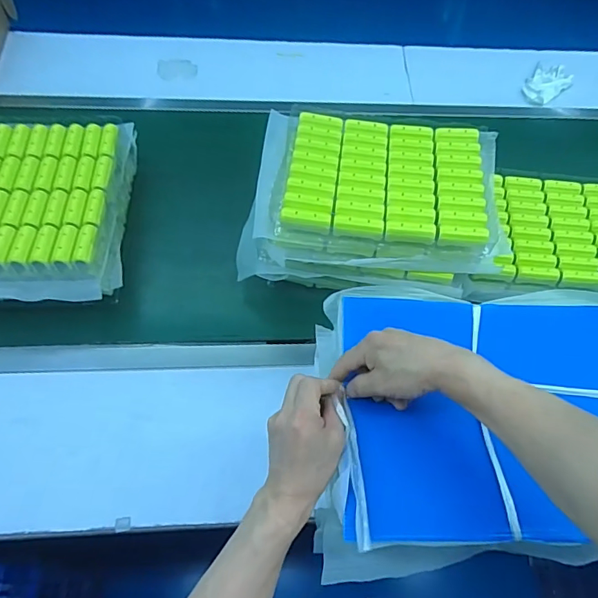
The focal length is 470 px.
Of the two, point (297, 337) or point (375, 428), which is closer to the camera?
point (375, 428)

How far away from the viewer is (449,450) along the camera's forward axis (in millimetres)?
467

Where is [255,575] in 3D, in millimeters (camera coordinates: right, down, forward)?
(-37, 243, 402)

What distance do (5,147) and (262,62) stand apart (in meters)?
0.65

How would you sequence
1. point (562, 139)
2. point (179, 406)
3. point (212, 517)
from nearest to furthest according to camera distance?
1. point (212, 517)
2. point (179, 406)
3. point (562, 139)

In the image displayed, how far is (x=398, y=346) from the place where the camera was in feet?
1.42

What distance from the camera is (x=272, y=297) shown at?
0.91 m

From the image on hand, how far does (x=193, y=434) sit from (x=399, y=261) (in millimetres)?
439

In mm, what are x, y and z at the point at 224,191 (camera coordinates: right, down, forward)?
(-153, -226, 1034)

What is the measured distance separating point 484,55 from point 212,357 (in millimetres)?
1149

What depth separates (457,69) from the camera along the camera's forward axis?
1.26 meters

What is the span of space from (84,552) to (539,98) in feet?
5.27

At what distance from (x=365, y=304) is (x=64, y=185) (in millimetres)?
621

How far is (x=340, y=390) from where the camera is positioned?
48.5 centimetres

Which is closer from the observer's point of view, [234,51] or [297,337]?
[297,337]

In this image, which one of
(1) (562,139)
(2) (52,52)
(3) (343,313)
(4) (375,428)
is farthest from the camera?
(2) (52,52)

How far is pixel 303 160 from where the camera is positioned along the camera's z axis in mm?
780

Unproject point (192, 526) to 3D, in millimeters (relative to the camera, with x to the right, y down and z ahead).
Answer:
(-152, 332, 682)

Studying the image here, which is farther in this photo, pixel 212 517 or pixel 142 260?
pixel 142 260

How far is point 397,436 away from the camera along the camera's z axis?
47.9 centimetres

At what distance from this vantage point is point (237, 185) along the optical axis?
1045 mm

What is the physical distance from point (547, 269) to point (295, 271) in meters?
0.45

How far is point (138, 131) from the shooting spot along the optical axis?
3.397 feet
